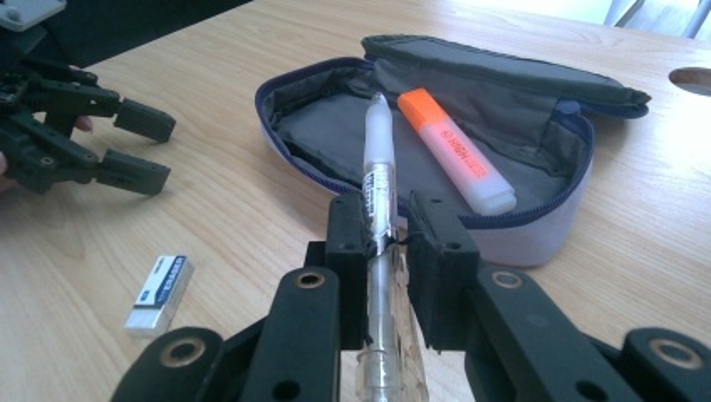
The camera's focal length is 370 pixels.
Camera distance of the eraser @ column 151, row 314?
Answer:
0.182 m
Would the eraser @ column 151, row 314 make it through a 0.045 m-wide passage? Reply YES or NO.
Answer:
YES
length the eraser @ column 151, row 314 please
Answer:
0.045 m
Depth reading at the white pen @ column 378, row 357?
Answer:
0.078 m
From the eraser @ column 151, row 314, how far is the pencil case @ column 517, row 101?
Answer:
0.255 m
